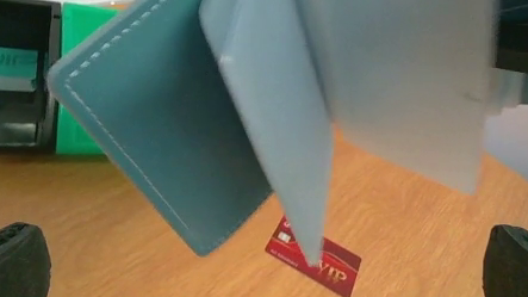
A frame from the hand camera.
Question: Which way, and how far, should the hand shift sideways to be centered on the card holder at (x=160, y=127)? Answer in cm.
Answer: Left by 2.9cm

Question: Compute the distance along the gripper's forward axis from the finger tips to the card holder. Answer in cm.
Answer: Approx. 3.8cm

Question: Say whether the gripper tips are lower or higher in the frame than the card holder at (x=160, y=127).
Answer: Lower

